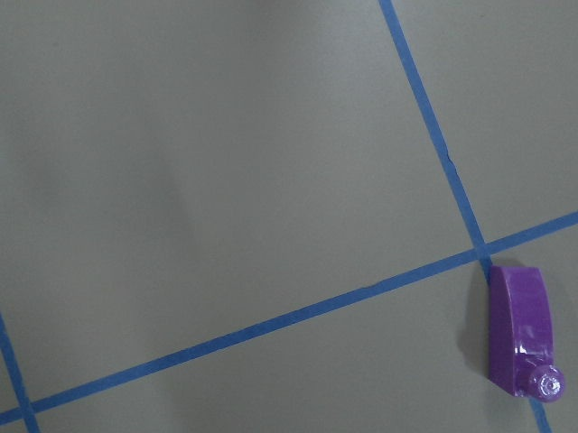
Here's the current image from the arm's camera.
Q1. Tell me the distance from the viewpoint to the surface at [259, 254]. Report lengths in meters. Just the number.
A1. 0.352

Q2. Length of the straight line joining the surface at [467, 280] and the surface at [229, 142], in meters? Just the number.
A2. 0.230

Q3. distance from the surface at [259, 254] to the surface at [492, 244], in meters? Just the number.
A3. 0.195

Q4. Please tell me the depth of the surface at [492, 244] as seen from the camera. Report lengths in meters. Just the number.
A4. 0.351

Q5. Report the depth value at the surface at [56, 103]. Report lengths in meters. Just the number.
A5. 0.358

